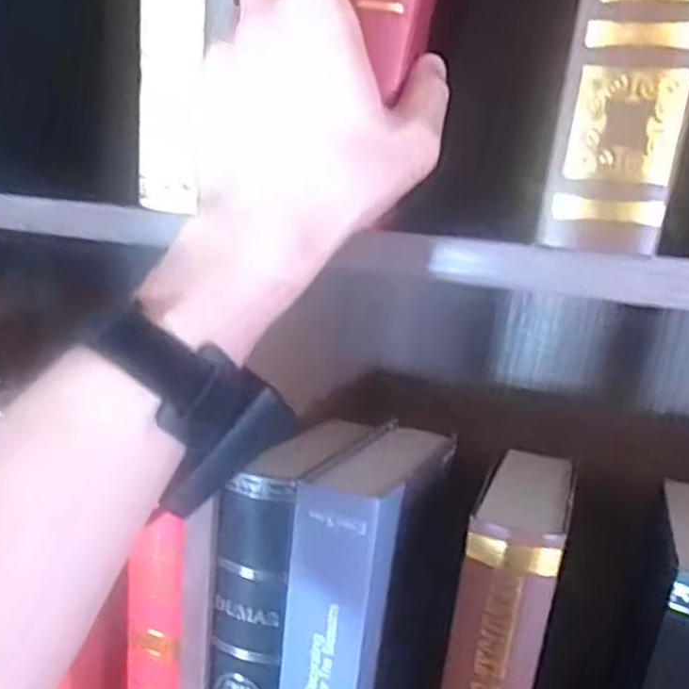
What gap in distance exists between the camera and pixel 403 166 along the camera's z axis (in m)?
0.33

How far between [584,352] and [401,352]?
0.15 meters

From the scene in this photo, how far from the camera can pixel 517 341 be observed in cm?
63.4

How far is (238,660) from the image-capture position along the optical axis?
0.44 metres

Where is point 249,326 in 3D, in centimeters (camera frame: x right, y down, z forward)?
(-3.7, -0.5, 28.7)

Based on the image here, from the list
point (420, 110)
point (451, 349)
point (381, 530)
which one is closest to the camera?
point (420, 110)

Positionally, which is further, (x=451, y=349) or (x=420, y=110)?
(x=451, y=349)

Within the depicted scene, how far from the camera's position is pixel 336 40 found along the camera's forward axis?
0.32m

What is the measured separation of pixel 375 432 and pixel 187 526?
0.524 ft

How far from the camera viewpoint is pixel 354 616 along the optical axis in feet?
1.33

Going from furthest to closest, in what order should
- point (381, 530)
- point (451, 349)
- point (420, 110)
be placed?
point (451, 349) > point (381, 530) > point (420, 110)

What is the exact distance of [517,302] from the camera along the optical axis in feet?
2.07

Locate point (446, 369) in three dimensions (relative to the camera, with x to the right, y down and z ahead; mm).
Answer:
(85, 27, 660)

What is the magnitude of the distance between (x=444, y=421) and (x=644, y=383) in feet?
0.51

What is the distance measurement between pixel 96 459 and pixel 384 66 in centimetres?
22.0

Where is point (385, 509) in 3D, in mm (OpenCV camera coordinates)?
(21, 92, 404)

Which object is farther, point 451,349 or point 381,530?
point 451,349

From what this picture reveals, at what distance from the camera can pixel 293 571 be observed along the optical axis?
420mm

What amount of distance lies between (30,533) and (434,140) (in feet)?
0.74

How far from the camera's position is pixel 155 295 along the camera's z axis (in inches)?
10.67

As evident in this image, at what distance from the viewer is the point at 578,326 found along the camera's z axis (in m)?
0.62

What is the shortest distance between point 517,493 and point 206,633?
206 mm
